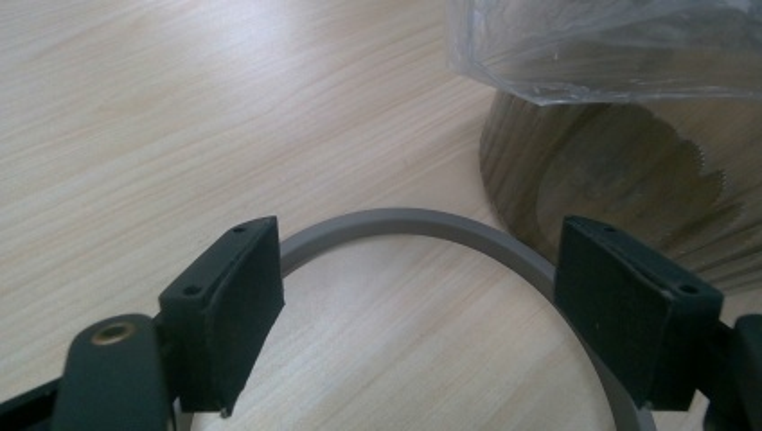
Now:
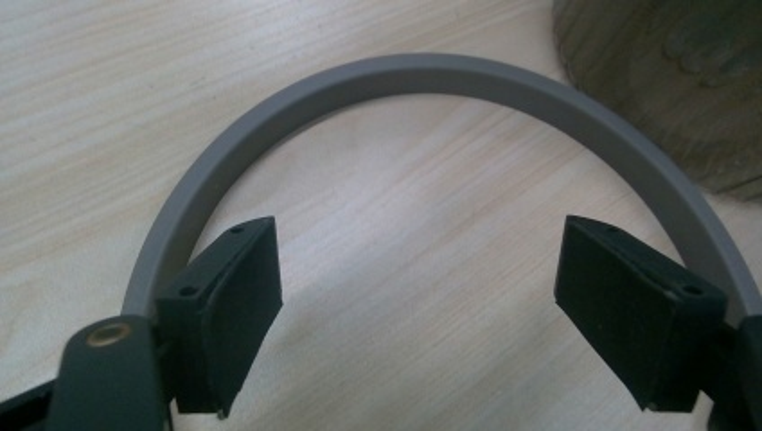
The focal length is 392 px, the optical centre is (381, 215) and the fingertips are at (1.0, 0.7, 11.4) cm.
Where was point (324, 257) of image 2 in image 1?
[305, 382]
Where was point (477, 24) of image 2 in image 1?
[421, 170]
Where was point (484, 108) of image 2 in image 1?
[428, 243]
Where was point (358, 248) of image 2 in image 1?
[332, 372]
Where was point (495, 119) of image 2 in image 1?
[437, 251]
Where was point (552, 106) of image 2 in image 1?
[480, 240]
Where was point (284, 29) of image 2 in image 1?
[269, 189]
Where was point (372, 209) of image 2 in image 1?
[342, 337]
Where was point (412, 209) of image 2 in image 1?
[373, 335]
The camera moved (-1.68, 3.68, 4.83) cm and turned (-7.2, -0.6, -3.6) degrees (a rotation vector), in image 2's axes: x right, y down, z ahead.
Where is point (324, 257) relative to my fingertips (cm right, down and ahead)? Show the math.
Match in image 1: (305, 382)
Lens distortion: small
With the camera's turn undone = (305, 382) rotated by (7.2, 0.6, 3.6) degrees = (304, 322)
Shift in y = 322 - 257 = 65 px
Pixels from centre = 322 - 215 = 107 px
Depth = (focal length * move down - pixels from centre * move ahead) / shift = (392 * 3.68 - 107 * 4.83) / 65 = (1442.56 - 516.81) / 65 = 925.75 / 65 = 14.2 cm
Right of the camera = (x - centre x) * depth / focal length = (324 - 381) * 14.2 / 392 = -2.1 cm
Down from the camera = (y - centre y) * depth / focal length = (257 - 215) * 14.2 / 392 = 1.5 cm
From the fingertips = (right, down, depth) - fingertips = (-2.1, 1.5, 14.2) - (1.0, 0.7, 11.4) = (-3.1, 0.8, 2.8) cm
Would closing now pinch that exact spot? no
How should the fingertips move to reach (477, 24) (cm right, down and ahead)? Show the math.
Match in image 1: (421, 170)
Lens distortion: small
With the camera's turn undone = (421, 170) rotated by (7.2, 0.6, 3.6) degrees = (430, 122)
Shift in y = 122 - 24 = 98 px
Pixels from centre = 122 - 215 = -93 px
Depth = (focal length * move down - pixels from centre * move ahead) / shift = (392 * 3.68 - (-93) * 4.83) / 98 = (1442.56 - (-449.19)) / 98 = 1891.75 / 98 = 19.3 cm
Right of the camera = (x - centre x) * depth / focal length = (477 - 381) * 19.3 / 392 = 4.7 cm
Down from the camera = (y - centre y) * depth / focal length = (24 - 215) * 19.3 / 392 = -9.4 cm
From the fingertips = (right, down, depth) - fingertips = (4.7, -9.4, 19.3) - (1.0, 0.7, 11.4) = (3.7, -10.1, 7.9) cm
Would closing now pinch that exact spot? no
